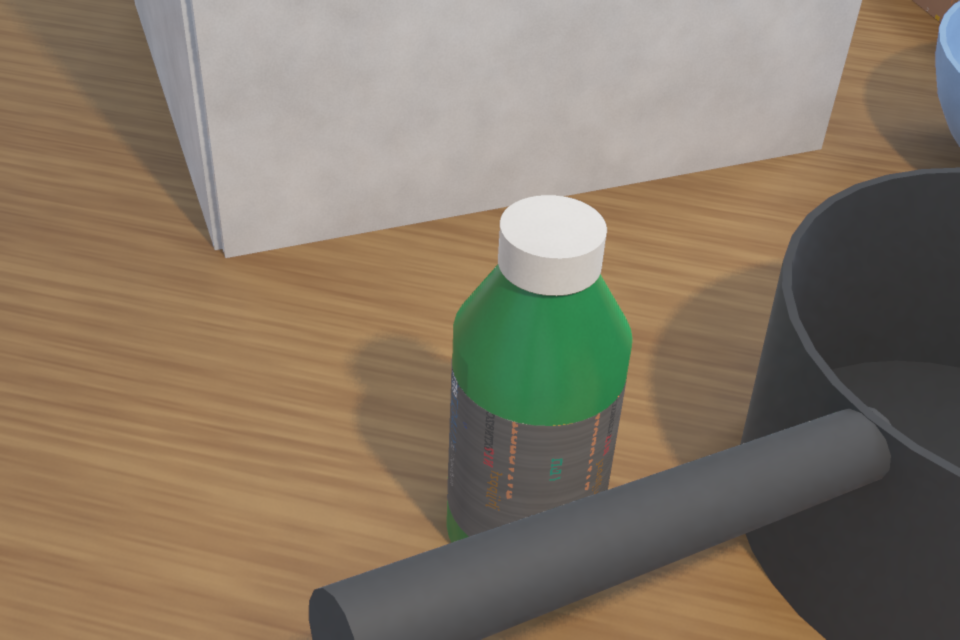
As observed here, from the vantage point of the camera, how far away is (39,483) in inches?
16.26

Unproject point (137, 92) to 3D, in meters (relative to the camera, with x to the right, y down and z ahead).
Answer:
(-0.185, -0.123, 0.623)

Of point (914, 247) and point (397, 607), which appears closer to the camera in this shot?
point (397, 607)

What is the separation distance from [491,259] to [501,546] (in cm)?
28.2

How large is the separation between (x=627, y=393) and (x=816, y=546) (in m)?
0.117

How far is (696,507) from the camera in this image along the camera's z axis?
279mm

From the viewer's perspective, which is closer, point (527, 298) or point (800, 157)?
point (527, 298)

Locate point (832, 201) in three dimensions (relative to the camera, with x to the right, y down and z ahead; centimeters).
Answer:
(12.3, -4.1, 40.1)

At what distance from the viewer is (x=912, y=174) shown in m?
0.416

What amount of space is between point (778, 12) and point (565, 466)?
0.290 m

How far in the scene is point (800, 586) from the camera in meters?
0.377

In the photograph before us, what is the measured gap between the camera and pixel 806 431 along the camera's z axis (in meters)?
0.310

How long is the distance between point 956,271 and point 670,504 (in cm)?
22.9

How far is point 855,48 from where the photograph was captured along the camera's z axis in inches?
27.44

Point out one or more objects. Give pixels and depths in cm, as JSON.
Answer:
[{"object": "bottle", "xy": [536, 371], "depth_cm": 32.8}]

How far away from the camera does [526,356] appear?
32.8 centimetres

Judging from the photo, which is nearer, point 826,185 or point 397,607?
point 397,607

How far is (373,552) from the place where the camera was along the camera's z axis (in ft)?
1.299
